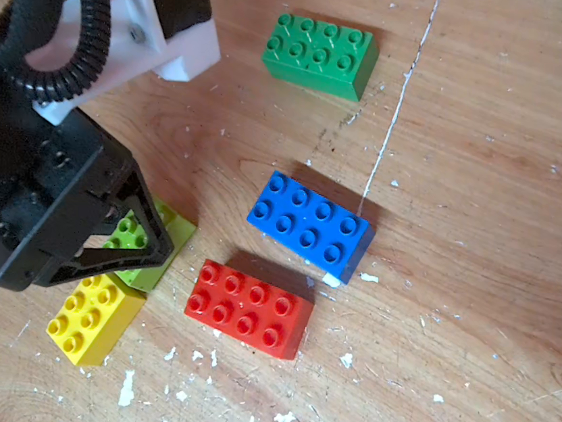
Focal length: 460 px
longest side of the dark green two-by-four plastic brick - 7 cm
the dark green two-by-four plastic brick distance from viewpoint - 27 cm
